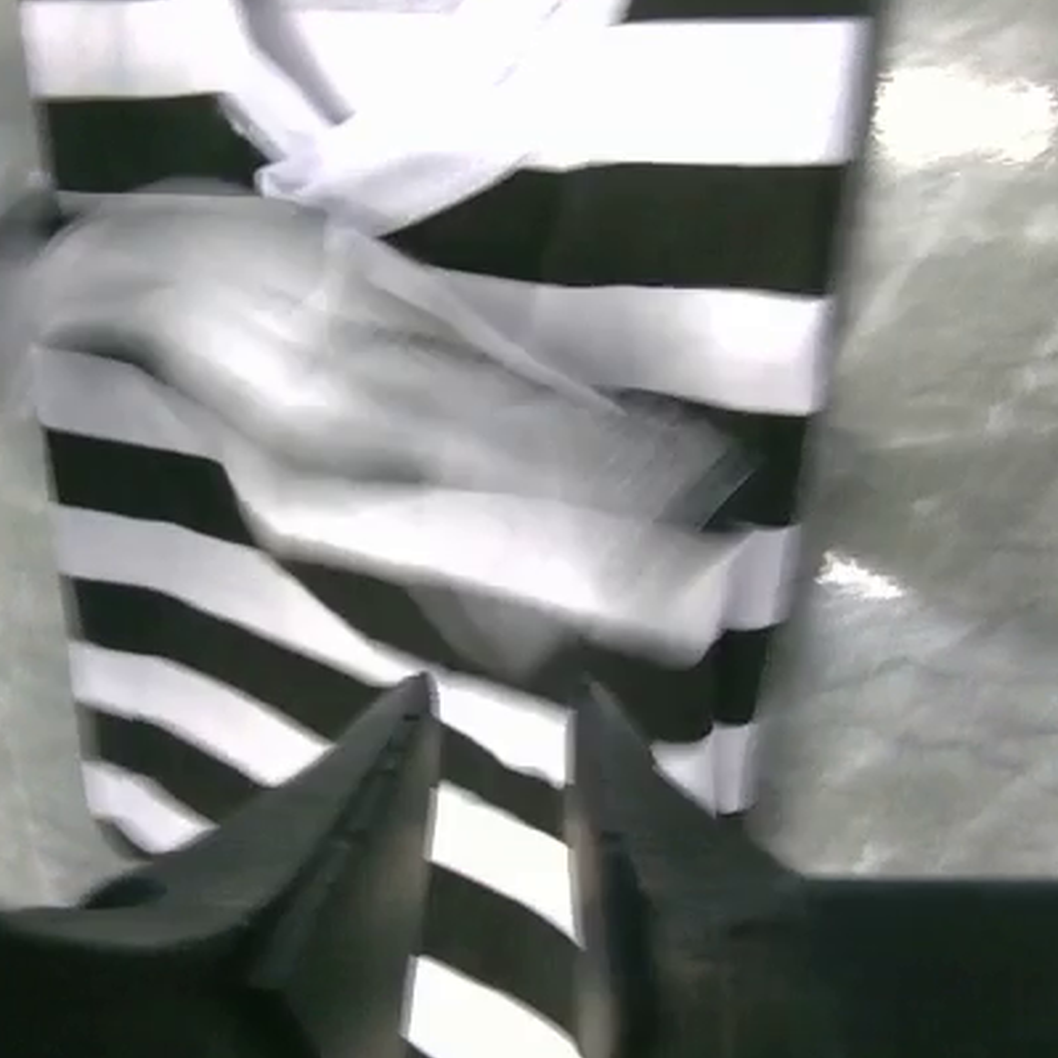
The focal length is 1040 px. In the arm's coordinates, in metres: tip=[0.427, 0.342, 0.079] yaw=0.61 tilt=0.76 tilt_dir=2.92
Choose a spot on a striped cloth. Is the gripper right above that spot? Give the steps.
Striped cloth: at (653, 245)
Going straight down, the gripper lands at: (641, 606)
Gap right in the picture ≈ -0.003 m
Gap up in the picture ≈ 0.060 m
Picture right, in the arm's axes = (cos(yaw), sin(yaw)) = (cos(0.61), sin(0.61)) = (0.820, 0.573)
Picture up, in the arm's axes = (-sin(yaw), cos(yaw)) = (-0.573, 0.820)
Move = gap right * picture right + gap up * picture up = -0.003 * (0.820, 0.573) + 0.060 * (-0.573, 0.820) = (-0.037, 0.047) m
Goal = tip + move = (0.427, 0.342) + (-0.037, 0.047) = (0.390, 0.389) m
Length of the move = sqrt((-0.037)^2 + 0.047^2) = 0.060 m
Lined up (within 0.02 m)? 0.060 >= 0.02, so no
